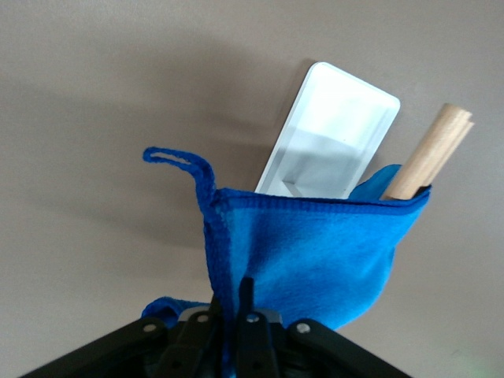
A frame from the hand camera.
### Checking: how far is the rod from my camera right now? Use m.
approximately 0.183 m

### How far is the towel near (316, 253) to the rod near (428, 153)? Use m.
approximately 0.092 m

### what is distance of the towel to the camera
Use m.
approximately 0.168 m

